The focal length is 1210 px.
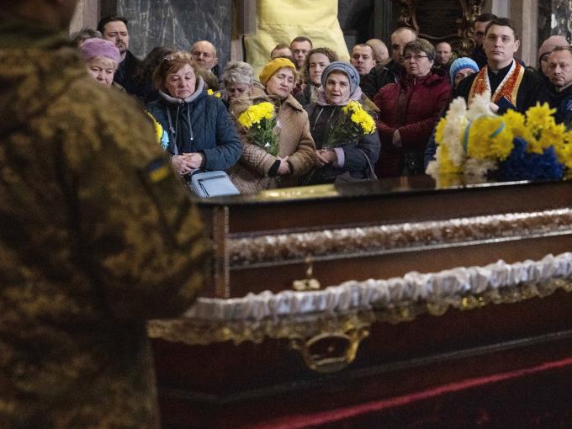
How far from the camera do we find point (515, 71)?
6.33m

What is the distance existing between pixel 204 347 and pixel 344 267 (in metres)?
0.40

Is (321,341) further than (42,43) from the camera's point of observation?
Yes

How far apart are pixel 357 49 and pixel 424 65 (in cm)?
186

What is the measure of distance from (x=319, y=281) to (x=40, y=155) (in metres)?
1.14

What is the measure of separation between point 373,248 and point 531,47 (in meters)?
9.91

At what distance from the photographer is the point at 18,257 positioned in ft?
6.20

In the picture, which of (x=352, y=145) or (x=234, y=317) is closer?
(x=234, y=317)

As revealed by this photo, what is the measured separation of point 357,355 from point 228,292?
16.6 inches

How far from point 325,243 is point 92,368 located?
1087 mm

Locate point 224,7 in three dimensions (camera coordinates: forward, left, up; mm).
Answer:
(9843, 500, 1673)

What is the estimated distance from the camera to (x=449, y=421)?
311 centimetres

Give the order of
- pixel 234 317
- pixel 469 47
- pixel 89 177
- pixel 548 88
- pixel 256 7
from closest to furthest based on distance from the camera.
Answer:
1. pixel 89 177
2. pixel 234 317
3. pixel 548 88
4. pixel 256 7
5. pixel 469 47

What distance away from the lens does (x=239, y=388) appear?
2792mm

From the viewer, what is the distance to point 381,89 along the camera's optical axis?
8.04 meters

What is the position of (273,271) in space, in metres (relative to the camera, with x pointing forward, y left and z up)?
(2.83, 0.03, -0.13)

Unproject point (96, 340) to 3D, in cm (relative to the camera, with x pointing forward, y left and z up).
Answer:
(194, 30, -20)

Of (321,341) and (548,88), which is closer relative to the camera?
(321,341)

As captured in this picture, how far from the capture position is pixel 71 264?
1.90m

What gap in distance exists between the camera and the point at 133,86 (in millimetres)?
7235

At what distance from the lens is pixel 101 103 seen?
6.15 ft

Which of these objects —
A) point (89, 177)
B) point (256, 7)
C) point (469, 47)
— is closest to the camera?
point (89, 177)

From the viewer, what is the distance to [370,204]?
3.06 m
